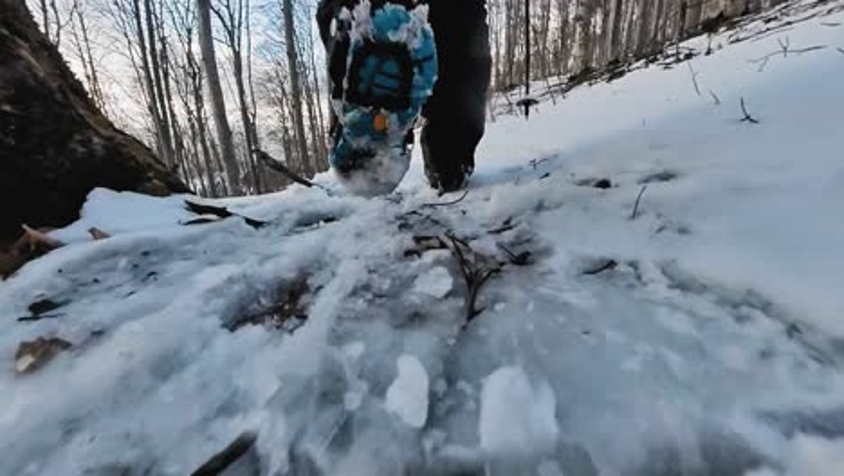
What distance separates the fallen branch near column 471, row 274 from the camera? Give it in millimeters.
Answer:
459 mm.
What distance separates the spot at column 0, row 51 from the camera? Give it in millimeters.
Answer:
657 mm.
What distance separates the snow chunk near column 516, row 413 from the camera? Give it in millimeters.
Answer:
324 mm.
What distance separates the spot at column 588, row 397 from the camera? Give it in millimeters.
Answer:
325 mm.
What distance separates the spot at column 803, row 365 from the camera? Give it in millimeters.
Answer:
320 mm.
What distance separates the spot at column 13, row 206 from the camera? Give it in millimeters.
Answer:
590 mm.
